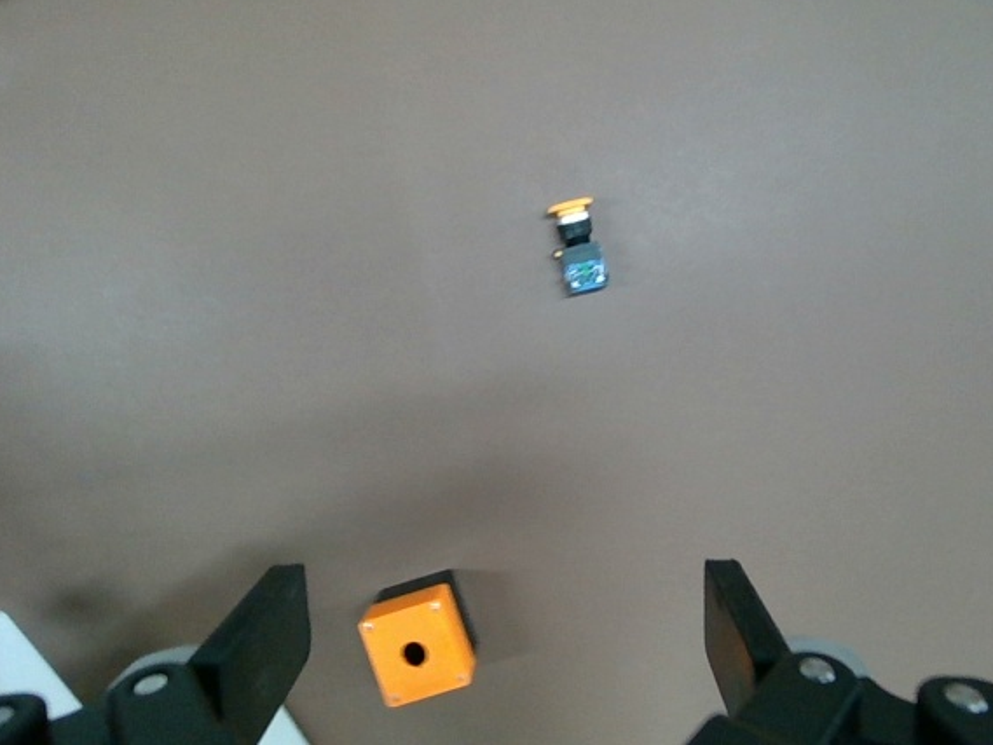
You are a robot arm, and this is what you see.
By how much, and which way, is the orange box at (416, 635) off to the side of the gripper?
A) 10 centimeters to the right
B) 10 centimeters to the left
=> B
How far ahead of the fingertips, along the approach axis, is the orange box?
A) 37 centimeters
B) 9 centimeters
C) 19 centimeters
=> A
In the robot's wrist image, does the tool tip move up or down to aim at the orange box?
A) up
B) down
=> B
